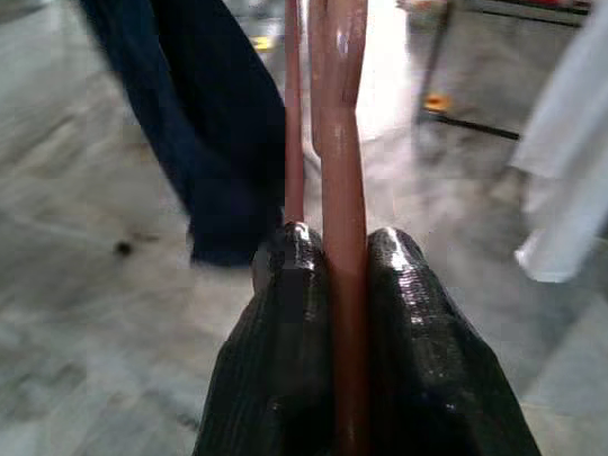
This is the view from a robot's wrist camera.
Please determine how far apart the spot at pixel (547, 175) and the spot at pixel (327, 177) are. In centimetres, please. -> 72.0 centimetres.
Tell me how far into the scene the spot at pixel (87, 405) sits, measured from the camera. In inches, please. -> 32.0 inches.
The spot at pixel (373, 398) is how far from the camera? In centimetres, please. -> 7.0 centimetres.
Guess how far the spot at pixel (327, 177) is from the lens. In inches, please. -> 3.4 inches.
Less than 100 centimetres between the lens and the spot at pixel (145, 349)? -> Yes.
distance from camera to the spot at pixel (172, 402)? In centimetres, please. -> 80.6 centimetres.
